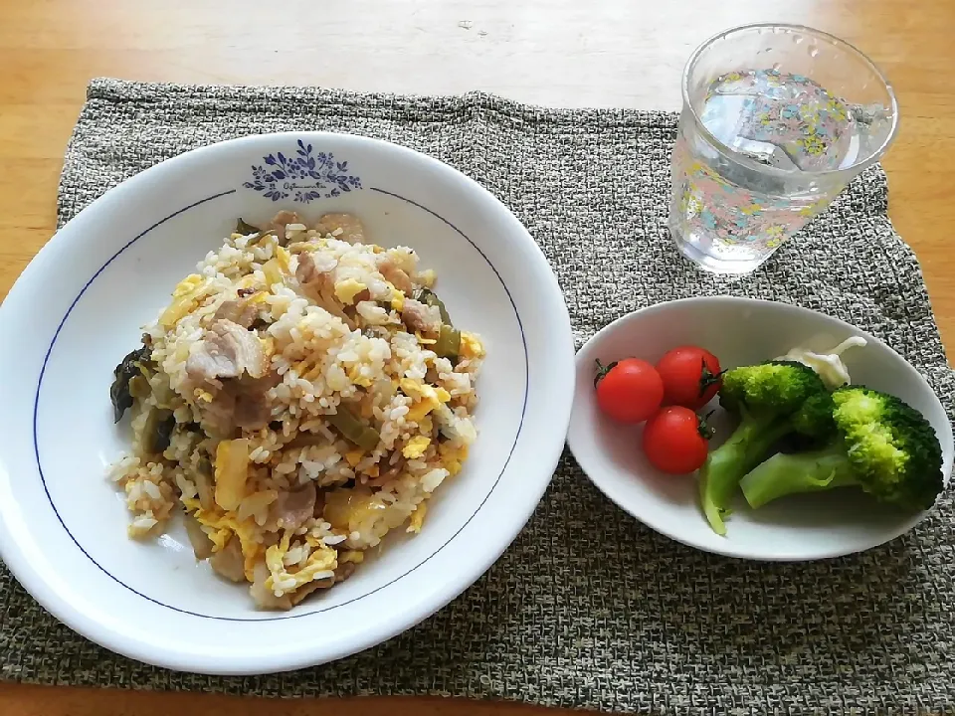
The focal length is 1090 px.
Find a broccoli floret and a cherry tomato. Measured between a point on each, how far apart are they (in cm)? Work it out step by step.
Broccoli floret: at (859, 455), depth ≈ 38.0 cm
Cherry tomato: at (629, 390), depth ≈ 39.9 cm
Difference across the image ≈ 8.1 cm
Depth difference = 39.9 − 38.0 = 1.9 cm
Distance = √(difference across the image² + depth difference²) = √(8.1² + 1.9²) = 8.3 cm
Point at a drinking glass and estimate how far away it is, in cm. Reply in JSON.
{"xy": [771, 139], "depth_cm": 45.5}
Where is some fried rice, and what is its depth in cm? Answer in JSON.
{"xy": [295, 406], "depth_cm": 37.2}
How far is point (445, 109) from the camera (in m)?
0.509
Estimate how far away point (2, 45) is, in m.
0.529
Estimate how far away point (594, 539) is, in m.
0.398
